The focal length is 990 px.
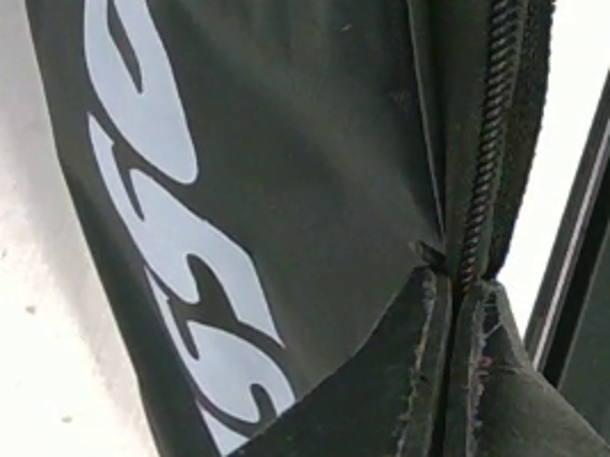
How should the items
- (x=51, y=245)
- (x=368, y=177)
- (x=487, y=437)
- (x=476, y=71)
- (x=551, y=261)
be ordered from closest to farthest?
(x=487, y=437) → (x=476, y=71) → (x=368, y=177) → (x=51, y=245) → (x=551, y=261)

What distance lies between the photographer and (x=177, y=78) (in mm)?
215

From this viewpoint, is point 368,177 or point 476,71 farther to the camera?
point 368,177

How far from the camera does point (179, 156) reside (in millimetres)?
228

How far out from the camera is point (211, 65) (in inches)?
7.78

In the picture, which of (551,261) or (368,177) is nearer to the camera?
(368,177)

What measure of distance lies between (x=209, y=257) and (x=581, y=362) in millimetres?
256

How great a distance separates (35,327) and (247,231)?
15.2 cm

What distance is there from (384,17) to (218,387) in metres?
0.147

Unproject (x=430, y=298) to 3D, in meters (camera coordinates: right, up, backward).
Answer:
(0.016, -0.009, -0.127)

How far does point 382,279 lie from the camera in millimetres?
157

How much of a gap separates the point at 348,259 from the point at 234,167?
4.4cm

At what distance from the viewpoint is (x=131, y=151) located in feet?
0.836

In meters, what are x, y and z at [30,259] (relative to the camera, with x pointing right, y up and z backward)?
(-0.083, -0.009, -0.331)

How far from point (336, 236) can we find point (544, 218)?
0.259m

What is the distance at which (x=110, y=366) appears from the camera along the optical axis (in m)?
0.348

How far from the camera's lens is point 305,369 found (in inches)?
7.97

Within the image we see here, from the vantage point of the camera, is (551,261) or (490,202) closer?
(490,202)

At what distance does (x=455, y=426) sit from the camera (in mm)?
89

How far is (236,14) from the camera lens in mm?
178

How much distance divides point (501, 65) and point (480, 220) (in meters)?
0.021

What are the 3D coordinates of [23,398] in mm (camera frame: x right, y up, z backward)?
(-87, -54, -339)

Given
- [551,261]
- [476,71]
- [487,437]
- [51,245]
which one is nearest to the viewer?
[487,437]
